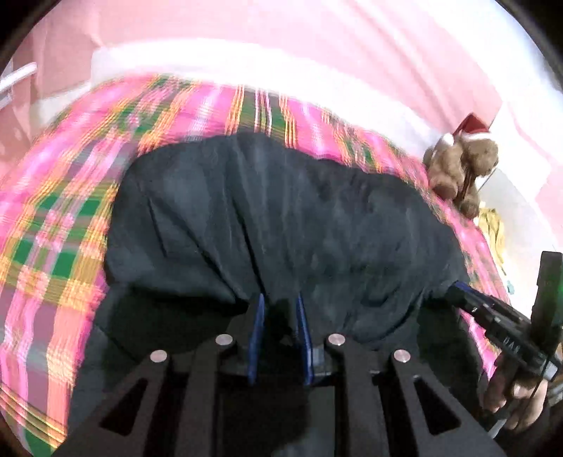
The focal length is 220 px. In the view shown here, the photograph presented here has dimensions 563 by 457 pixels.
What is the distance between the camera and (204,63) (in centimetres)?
47.2

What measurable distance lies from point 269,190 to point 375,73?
716 mm

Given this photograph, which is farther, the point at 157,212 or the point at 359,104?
the point at 359,104

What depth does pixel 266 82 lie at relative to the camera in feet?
1.814

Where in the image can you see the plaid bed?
(53, 229)

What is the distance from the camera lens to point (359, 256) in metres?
0.175

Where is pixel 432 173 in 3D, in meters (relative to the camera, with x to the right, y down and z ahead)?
(0.612, -0.271, 0.669)

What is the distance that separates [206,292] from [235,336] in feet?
0.237

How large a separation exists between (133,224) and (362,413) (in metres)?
0.173

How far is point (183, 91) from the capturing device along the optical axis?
41.3 centimetres

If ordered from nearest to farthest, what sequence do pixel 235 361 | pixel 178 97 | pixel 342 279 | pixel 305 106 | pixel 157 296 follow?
pixel 235 361 < pixel 157 296 < pixel 342 279 < pixel 178 97 < pixel 305 106

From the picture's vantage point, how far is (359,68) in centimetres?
50.6

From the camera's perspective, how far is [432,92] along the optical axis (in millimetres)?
528

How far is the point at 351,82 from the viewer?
1.819ft

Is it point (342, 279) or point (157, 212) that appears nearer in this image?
point (157, 212)

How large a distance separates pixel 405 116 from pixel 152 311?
94.7cm

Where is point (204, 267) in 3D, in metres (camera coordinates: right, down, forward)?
(-0.053, 0.019, 0.147)

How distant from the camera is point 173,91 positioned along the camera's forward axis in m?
0.402

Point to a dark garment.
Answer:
(282,218)
